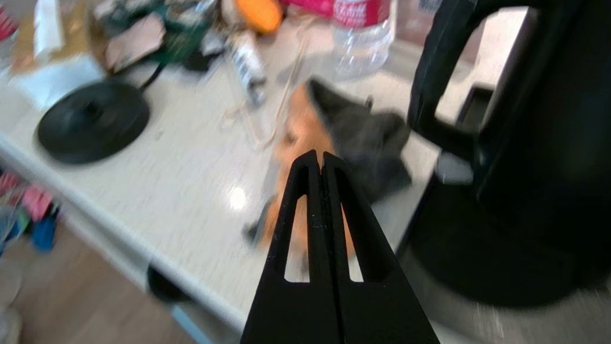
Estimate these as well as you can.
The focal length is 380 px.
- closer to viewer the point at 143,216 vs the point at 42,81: the point at 143,216
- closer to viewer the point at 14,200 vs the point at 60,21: the point at 60,21
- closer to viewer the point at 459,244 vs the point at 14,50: the point at 459,244
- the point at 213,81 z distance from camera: 47 centimetres
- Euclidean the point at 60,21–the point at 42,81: 8 centimetres
